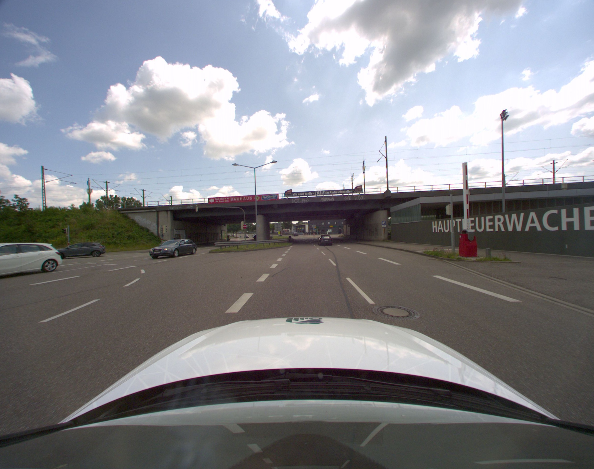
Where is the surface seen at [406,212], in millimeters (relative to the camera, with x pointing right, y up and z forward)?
(12876, 2452, 27245)

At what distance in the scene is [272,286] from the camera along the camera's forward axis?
6.80 metres

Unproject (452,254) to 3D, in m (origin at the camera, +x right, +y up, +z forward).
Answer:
(8.44, -1.16, 12.38)

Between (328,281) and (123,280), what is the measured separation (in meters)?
7.47

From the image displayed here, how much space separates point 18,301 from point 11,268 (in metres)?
7.28

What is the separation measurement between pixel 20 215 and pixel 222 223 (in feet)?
110

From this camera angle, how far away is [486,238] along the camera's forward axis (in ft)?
50.5

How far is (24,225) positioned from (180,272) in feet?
135

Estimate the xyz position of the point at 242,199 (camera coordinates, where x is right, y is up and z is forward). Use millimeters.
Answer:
(-9450, 5389, 35991)

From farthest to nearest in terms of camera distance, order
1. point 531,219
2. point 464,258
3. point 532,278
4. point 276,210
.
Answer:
point 276,210
point 531,219
point 464,258
point 532,278

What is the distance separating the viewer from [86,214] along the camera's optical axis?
122 ft

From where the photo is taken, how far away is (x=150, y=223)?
38382 millimetres

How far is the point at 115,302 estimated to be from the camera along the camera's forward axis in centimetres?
533

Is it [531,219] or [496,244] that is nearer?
[531,219]

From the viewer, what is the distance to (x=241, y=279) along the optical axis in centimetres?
792

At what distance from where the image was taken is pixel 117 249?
30144 mm

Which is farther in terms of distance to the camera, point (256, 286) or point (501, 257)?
point (501, 257)

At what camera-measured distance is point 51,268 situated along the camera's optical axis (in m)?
11.5

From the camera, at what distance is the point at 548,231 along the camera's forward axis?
1143 centimetres

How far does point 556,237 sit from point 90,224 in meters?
49.7

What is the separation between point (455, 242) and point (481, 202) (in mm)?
16524

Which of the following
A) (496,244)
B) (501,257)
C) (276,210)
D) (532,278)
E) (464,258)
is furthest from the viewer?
(276,210)

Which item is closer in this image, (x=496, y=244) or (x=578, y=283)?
(x=578, y=283)
